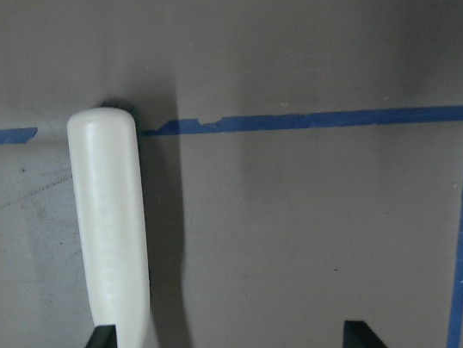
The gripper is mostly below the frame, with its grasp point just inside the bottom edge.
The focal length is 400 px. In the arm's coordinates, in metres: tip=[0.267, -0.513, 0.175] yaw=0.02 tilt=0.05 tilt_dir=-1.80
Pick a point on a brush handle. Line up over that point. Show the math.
Brush handle: at (105, 201)
Where the gripper would land: (216, 242)
Gap right in the image ≈ -0.067 m
Gap up in the image ≈ 0.040 m
Image right, in the arm's axes = (cos(yaw), sin(yaw)) = (cos(0.02), sin(0.02)) = (1.000, 0.020)
Image up, in the arm's axes = (-sin(yaw), cos(yaw)) = (-0.020, 1.000)
Move = gap right * image right + gap up * image up = -0.067 * (1.000, 0.020) + 0.040 * (-0.020, 1.000) = (-0.068, 0.039) m
Target = tip + move = (0.267, -0.513) + (-0.068, 0.039) = (0.199, -0.474) m
Length of the move = sqrt((-0.068)^2 + 0.039^2) = 0.078 m
Lined up before moving (within 0.02 m)? 0.078 >= 0.02, so no
